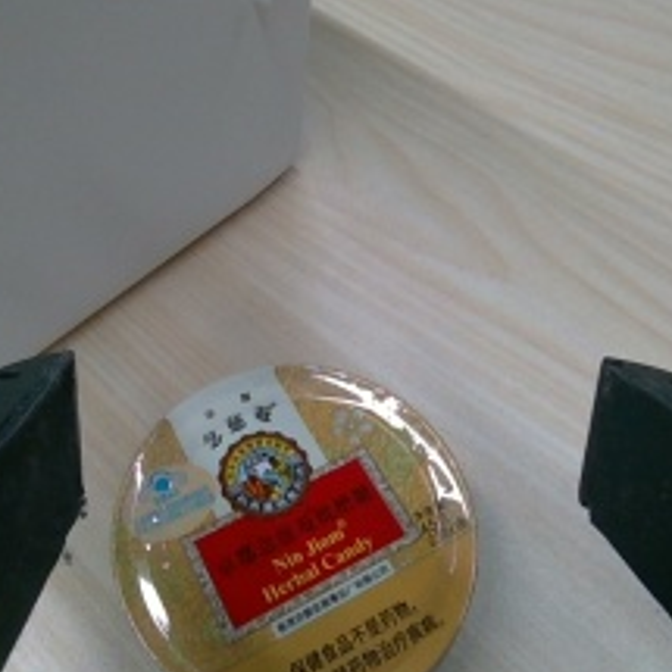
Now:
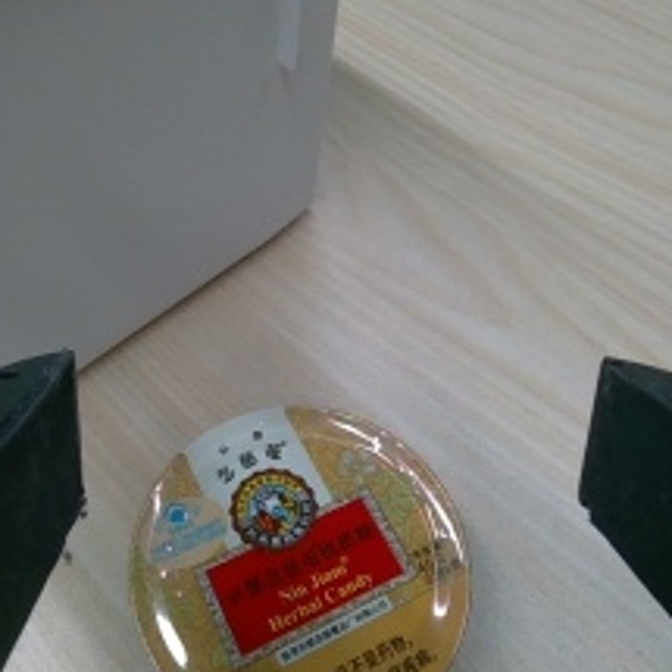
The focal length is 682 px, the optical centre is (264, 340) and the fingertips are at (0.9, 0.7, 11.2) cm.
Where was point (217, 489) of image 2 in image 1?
[203, 455]
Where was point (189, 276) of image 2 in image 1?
[168, 237]
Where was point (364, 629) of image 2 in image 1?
[364, 596]
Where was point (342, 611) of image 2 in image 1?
[340, 577]
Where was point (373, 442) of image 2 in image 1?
[368, 399]
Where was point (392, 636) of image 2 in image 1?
[395, 602]
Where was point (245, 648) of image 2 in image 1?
[238, 621]
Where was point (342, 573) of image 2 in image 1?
[339, 538]
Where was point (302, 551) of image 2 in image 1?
[296, 517]
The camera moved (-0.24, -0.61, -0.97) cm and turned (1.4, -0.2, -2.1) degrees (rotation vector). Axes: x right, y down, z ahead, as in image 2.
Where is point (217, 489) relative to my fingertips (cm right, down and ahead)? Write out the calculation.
In image 1: (203, 455)
Lens distortion: small
Without the rotation = (203, 455) rotated by (-1.4, 0.2, 2.1) degrees = (201, 470)
Disparity in y = 470 - 489 = -19 px
Pixels from centre = 470 - 340 = 130 px
Depth = (focal length × move down - pixels from centre × move ahead) / disparity = (682 × (-0.61) - 130 × (-0.97)) / (-19) = (-416.02 - (-126.1)) / (-19) = -289.92 / (-19) = 15.3 cm
Right of the camera = (x - centre x) × depth / focal length = (217 - 264) × 15.3 / 682 = -1.1 cm
Down from the camera = (y - centre y) × depth / focal length = (489 - 340) × 15.3 / 682 = 3.3 cm
From the fingertips = (right, down, depth) - fingertips = (-1.1, 3.3, 15.3) - (0.9, 0.7, 11.2) = (-2.0, 2.6, 4.1) cm
Would the fingertips close on that exact spot? no
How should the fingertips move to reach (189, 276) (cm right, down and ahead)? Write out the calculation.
In image 1: (168, 237)
Lens distortion: small
Without the rotation = (168, 237) rotated by (-1.4, 0.2, 2.1) degrees = (174, 251)
Disparity in y = 251 - 276 = -25 px
Pixels from centre = 251 - 340 = -89 px
Depth = (focal length × move down - pixels from centre × move ahead) / disparity = (682 × (-0.61) - (-89) × (-0.97)) / (-25) = (-416.02 - 86.33) / (-25) = -502.35 / (-25) = 20.1 cm
Right of the camera = (x - centre x) × depth / focal length = (189 - 264) × 20.1 / 682 = -2.2 cm
Down from the camera = (y - centre y) × depth / focal length = (276 - 340) × 20.1 / 682 = -1.9 cm
From the fingertips = (right, down, depth) - fingertips = (-2.2, -1.9, 20.1) - (0.9, 0.7, 11.2) = (-3.1, -2.6, 8.9) cm
Would the fingertips close on that exact spot? no
